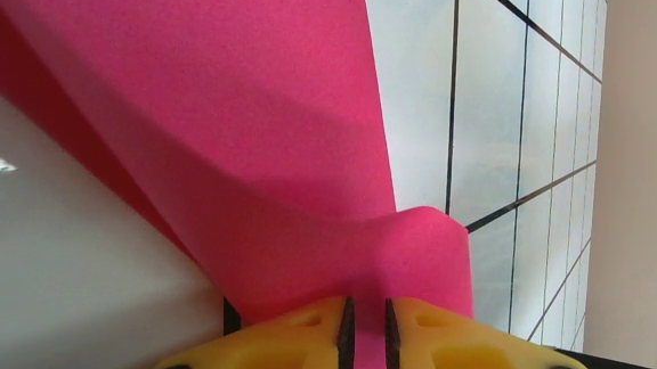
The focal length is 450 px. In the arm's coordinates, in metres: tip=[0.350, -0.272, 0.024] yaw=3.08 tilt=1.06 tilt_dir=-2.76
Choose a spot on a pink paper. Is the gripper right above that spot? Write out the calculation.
Pink paper: at (228, 105)
Where the gripper would land: (364, 315)
Offset right in the image ≈ -0.026 m
Offset up in the image ≈ 0.043 m
Image right, in the arm's axes = (cos(yaw), sin(yaw)) = (cos(3.08), sin(3.08)) = (-0.998, 0.062)
Image up, in the arm's axes = (-sin(yaw), cos(yaw)) = (-0.062, -0.998)
Move = offset right * image right + offset up * image up = -0.026 * (-0.998, 0.062) + 0.043 * (-0.062, -0.998) = (0.023, -0.045) m
Goal = tip + move = (0.350, -0.272) + (0.023, -0.045) = (0.373, -0.317) m
Distance to move = sqrt(0.023^2 + (-0.045)^2) = 0.051 m
Lined up (within 0.02 m)? 0.051 >= 0.02, so no
